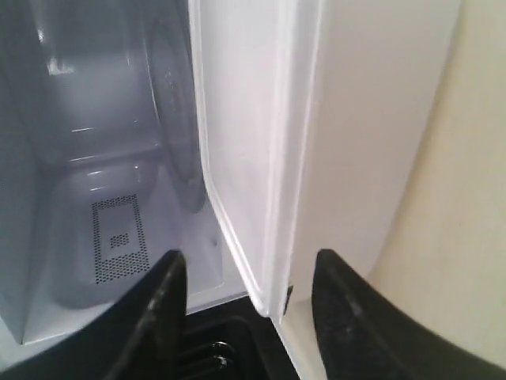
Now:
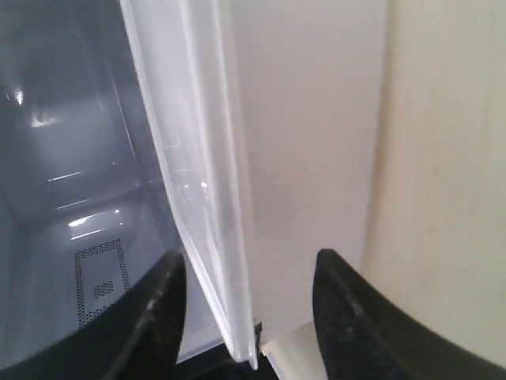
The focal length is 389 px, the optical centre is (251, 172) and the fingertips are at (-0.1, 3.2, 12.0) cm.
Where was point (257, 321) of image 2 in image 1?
[290, 284]
